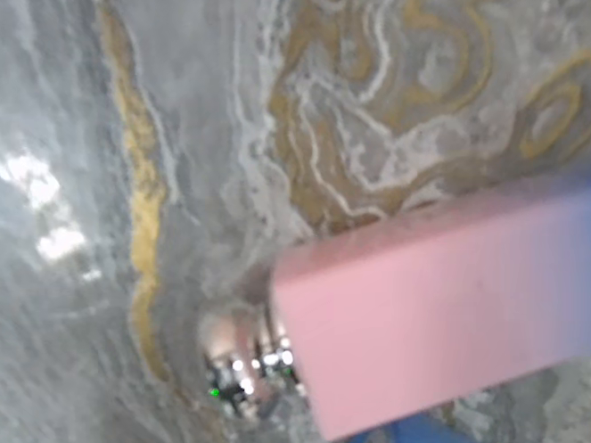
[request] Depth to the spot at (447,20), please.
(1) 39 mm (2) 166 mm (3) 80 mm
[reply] 3
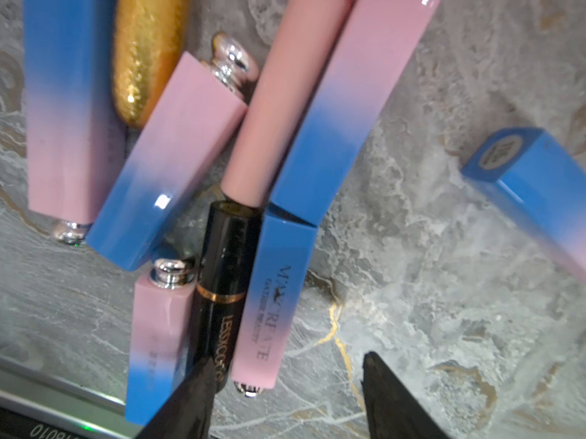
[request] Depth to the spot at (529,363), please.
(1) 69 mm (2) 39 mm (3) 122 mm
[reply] 3
